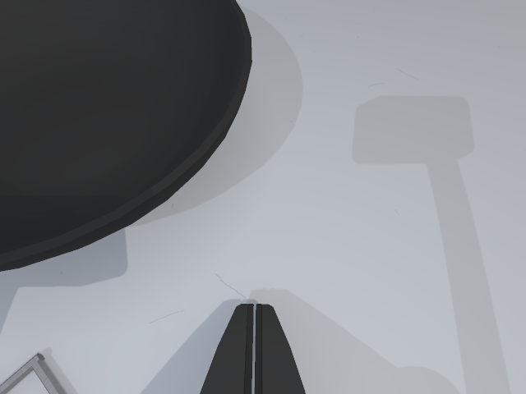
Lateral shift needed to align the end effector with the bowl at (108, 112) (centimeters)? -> Left: 8 centimeters.
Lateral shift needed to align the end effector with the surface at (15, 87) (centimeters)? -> Left: 14 centimeters.
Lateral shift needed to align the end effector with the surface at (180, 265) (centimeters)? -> Left: 3 centimeters.
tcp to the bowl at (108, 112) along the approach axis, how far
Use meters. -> 0.09 meters.
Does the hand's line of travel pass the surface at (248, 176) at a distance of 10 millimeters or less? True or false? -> False.
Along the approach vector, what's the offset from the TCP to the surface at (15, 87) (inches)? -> 4 inches.
